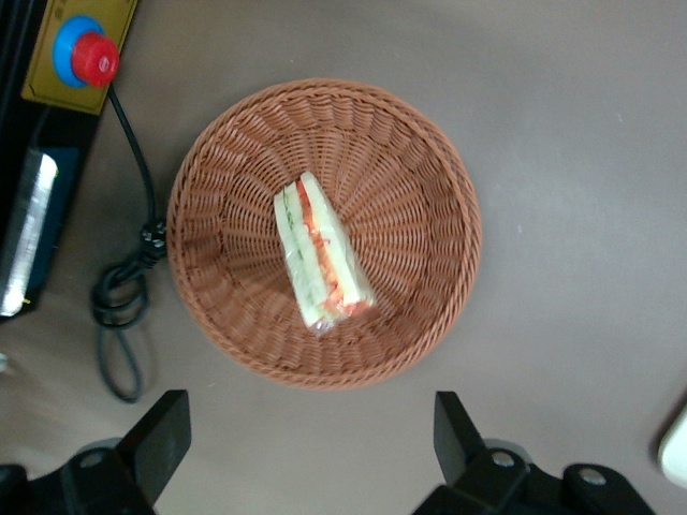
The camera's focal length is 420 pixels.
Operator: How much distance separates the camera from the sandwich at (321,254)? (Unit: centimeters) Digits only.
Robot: 34.4
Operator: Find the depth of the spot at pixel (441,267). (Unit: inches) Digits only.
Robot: 16.2
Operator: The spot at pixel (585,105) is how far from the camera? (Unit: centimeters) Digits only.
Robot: 40.3
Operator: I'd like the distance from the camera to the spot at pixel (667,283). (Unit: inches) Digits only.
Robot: 17.2
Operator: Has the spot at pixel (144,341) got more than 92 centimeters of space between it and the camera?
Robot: No.
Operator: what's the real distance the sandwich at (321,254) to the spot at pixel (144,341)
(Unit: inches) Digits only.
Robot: 10.4
